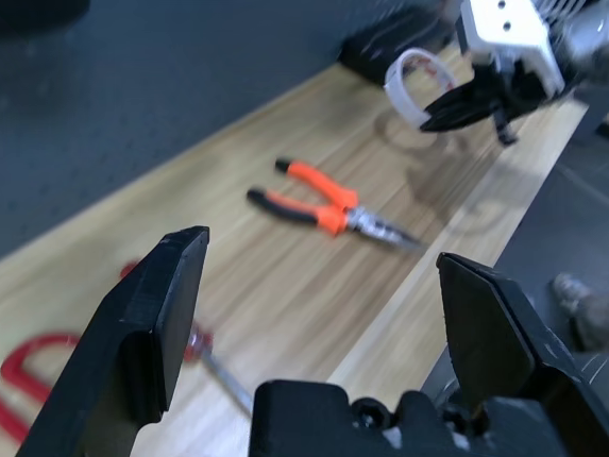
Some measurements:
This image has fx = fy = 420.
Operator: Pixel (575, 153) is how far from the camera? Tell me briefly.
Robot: 1.482 metres or so.
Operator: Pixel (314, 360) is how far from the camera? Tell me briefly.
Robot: 0.284 metres or so.
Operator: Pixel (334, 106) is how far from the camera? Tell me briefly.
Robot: 0.493 metres or so.
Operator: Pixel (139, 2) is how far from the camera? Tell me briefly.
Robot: 0.291 metres or so.
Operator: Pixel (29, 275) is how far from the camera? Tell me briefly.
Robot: 0.317 metres or so.
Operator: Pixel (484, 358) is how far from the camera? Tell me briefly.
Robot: 0.094 metres or so.
